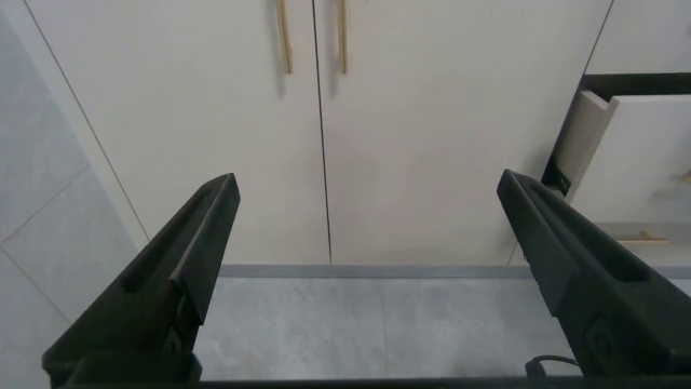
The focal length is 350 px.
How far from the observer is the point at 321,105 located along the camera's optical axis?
56.9cm

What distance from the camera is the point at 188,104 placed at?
57.3 cm

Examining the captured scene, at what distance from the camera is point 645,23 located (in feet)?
1.588

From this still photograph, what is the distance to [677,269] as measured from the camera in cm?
79.6

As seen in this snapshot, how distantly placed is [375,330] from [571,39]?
0.655m

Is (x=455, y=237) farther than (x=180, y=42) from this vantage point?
Yes

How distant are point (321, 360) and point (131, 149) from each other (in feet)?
1.831

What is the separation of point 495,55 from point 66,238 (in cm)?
77.9

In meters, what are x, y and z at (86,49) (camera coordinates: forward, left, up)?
(0.526, 0.390, 0.230)

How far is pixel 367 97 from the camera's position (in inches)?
22.00

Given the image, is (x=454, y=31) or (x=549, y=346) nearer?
(x=454, y=31)

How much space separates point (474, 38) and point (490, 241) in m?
0.420

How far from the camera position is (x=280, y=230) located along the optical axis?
2.430 ft

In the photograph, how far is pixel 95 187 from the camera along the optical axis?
0.669 m

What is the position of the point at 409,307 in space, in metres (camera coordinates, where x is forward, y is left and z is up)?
(0.841, -0.156, -0.255)

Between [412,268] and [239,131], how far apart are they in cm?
53.9

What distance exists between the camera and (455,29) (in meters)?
0.495

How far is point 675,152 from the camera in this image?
507 mm

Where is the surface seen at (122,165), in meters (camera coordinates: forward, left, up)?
(0.653, 0.415, 0.066)

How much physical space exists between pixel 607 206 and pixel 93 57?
863 mm
